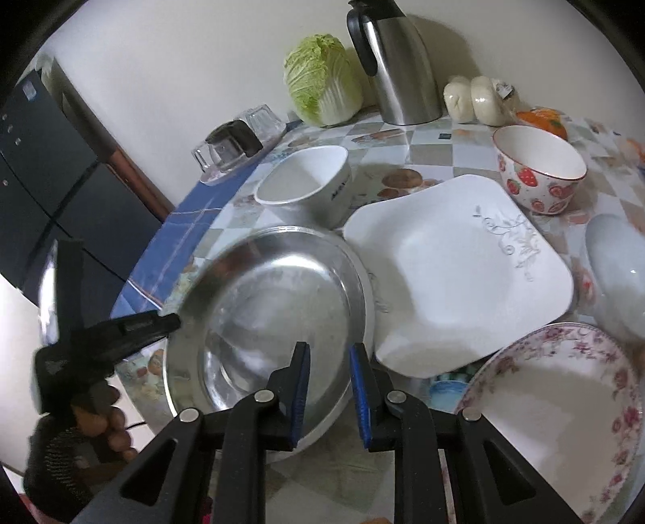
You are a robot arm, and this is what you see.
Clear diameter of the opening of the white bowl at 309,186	109 millimetres
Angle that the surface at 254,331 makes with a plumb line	87°
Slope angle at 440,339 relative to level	34°
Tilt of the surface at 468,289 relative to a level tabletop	1°
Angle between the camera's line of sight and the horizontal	46°
